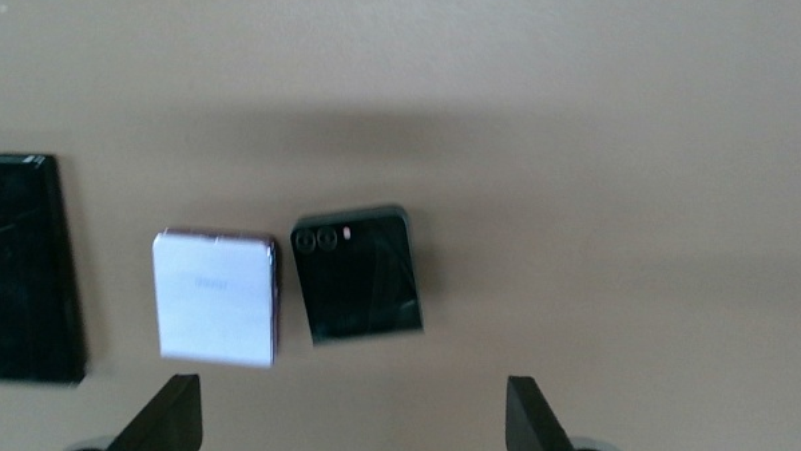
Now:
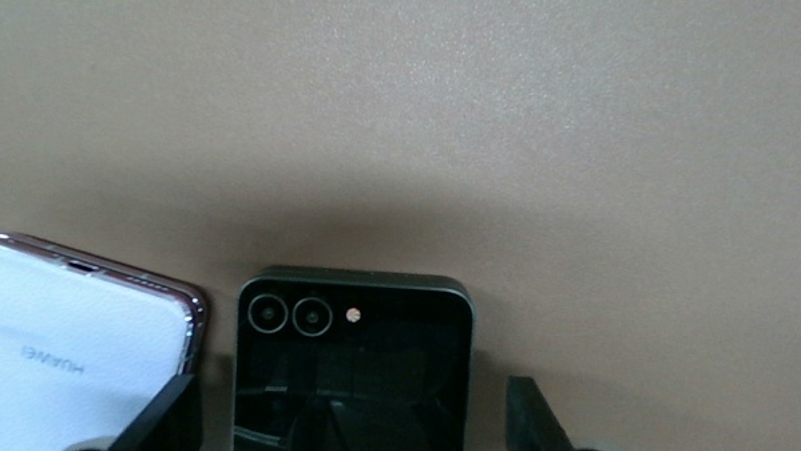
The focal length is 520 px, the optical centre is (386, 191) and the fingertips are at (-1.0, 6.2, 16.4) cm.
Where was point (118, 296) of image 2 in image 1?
[233, 247]
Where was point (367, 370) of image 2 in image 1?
[360, 260]
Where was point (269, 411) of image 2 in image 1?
[316, 288]
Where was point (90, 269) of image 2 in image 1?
[215, 237]
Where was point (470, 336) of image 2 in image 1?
[406, 237]
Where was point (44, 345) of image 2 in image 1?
[205, 276]
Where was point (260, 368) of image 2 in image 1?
[308, 270]
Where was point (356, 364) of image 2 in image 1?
[354, 258]
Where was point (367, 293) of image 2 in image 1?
[350, 222]
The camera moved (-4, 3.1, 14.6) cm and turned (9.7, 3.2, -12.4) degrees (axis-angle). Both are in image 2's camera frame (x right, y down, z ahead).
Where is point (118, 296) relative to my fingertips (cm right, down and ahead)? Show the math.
In image 1: (233, 247)
Lens distortion: small
Corrected for the turn = (233, 247) rotated by (-9.7, -3.2, 12.4) degrees = (178, 300)
Shift in x = 178 - 118 = 60 px
Pixels from centre = 178 - 386 = -208 px
Depth = (focal length * move right - pixels from centre * move ahead) / shift = (520 * (-4) - (-208) * 14.6) / 60 = (-2080 - (-3036.8)) / 60 = 956.8 / 60 = 15.9 cm
Right of the camera = (x - centre x) * depth / focal length = (118 - 386) * 15.9 / 520 = -8.2 cm
Down from the camera = (y - centre y) * depth / focal length = (296 - 191) * 15.9 / 520 = 3.2 cm
Offset = (right, down, depth) - fingertips = (-8.2, 3.2, 15.9) - (-1.0, 6.2, 16.4) = (-7.2, -3.0, -0.5) cm
Would closing now pinch that exact spot? no
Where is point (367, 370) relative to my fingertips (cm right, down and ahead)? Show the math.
In image 1: (360, 260)
Lens distortion: small
Corrected for the turn = (360, 260) rotated by (-9.7, -3.2, 12.4) degrees = (305, 342)
Shift in x = 305 - 367 = -62 px
Pixels from centre = 305 - 386 = -81 px
Depth = (focal length * move right - pixels from centre * move ahead) / shift = (520 * (-4) - (-81) * 14.6) / (-62) = (-2080 - (-1182.6)) / (-62) = -897.4 / (-62) = 14.5 cm
Right of the camera = (x - centre x) * depth / focal length = (367 - 386) * 14.5 / 520 = -0.5 cm
Down from the camera = (y - centre y) * depth / focal length = (370 - 191) * 14.5 / 520 = 5.0 cm
Offset = (right, down, depth) - fingertips = (-0.5, 5.0, 14.5) - (-1.0, 6.2, 16.4) = (0.5, -1.2, -1.9) cm
Would closing now pinch that exact spot? maybe
